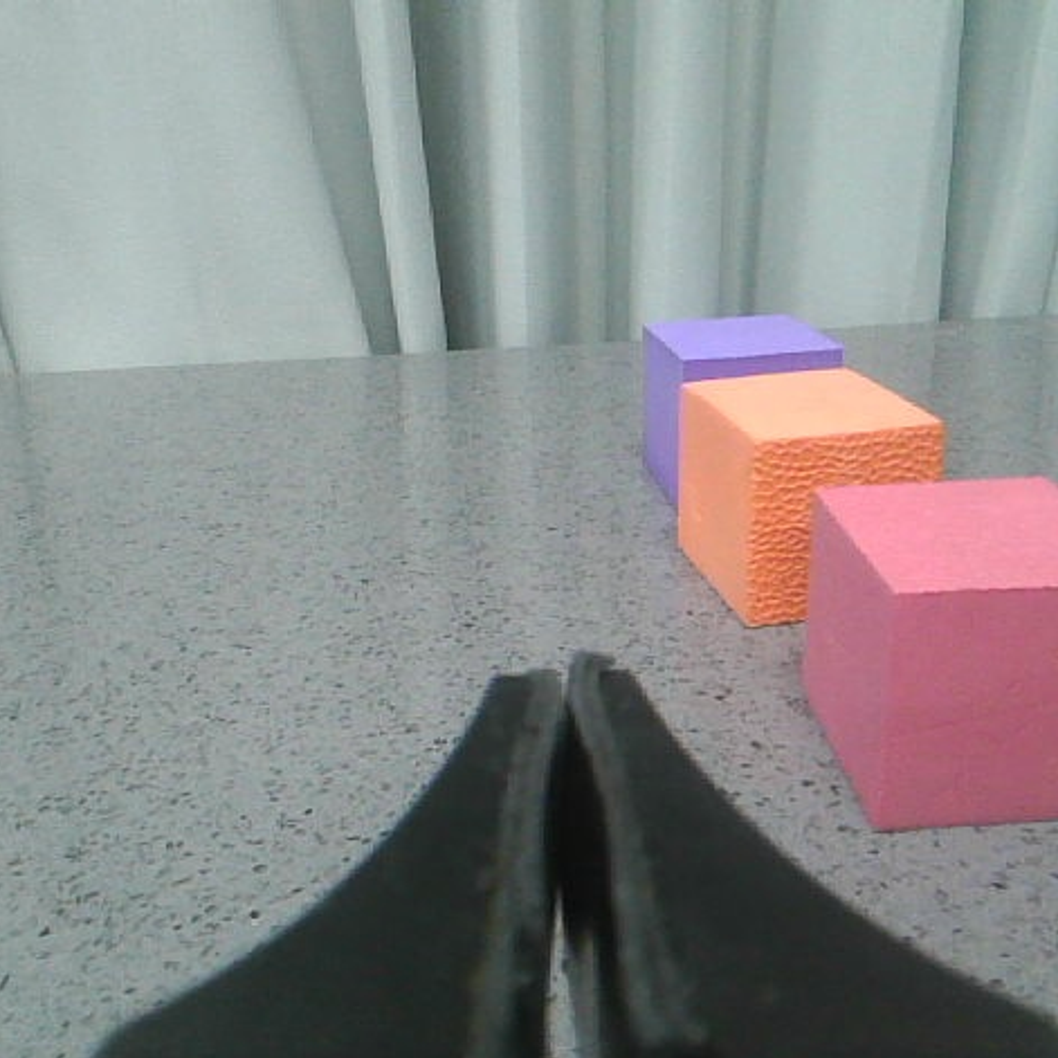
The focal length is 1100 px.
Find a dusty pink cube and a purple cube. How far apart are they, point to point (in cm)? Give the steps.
Dusty pink cube: pixel (984, 668), depth ≈ 22.9 cm
Purple cube: pixel (695, 349), depth ≈ 40.5 cm
Offset in the image plane ≈ 9.6 cm
Depth offset = 40.5 - 22.9 = 17.6 cm
Distance = √(offset in the image plane² + depth offset²) = √(9.6² + 17.6²) = 20.0 cm
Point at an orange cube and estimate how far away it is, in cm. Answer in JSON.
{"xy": [769, 439], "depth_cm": 30.9}
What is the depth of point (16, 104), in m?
0.580
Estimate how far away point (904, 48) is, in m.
0.626
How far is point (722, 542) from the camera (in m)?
0.341
